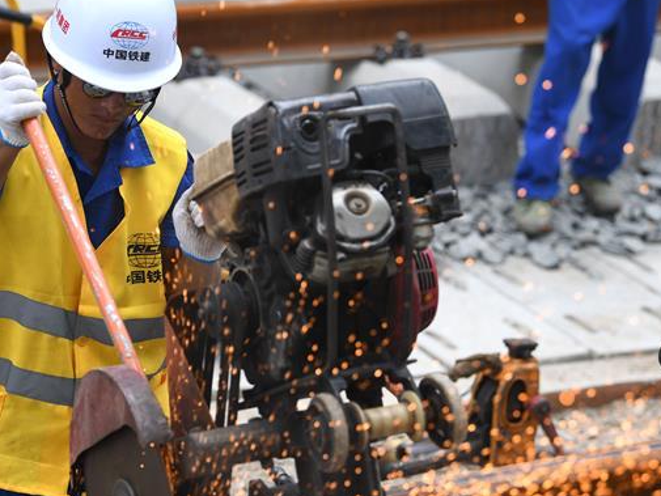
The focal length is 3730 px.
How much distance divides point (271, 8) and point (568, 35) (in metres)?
1.46

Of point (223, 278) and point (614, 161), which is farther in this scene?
point (614, 161)

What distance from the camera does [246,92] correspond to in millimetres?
15982

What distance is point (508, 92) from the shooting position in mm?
17784

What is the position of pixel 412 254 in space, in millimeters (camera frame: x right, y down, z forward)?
(143, 11, 6498)

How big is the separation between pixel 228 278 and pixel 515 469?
0.76m

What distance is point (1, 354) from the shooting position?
791cm

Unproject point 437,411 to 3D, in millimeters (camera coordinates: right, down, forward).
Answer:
(192, 292, 6671)

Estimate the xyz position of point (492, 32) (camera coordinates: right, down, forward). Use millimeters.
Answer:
(757, -1008, 17442)

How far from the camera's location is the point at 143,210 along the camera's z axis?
7888 mm

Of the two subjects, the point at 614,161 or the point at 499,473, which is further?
the point at 614,161

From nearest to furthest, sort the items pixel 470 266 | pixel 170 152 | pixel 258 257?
pixel 258 257
pixel 170 152
pixel 470 266

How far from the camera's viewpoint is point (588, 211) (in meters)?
16.2

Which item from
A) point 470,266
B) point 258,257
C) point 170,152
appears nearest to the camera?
point 258,257

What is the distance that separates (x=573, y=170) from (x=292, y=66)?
1582 mm

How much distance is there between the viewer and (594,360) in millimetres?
13475

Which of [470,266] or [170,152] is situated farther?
[470,266]

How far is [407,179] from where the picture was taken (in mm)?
6398

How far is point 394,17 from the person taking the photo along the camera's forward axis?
56.0 ft

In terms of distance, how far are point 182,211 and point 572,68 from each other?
824 cm

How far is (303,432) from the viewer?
6.72 metres

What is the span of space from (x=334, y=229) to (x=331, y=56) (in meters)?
10.5

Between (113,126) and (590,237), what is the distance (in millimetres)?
8031
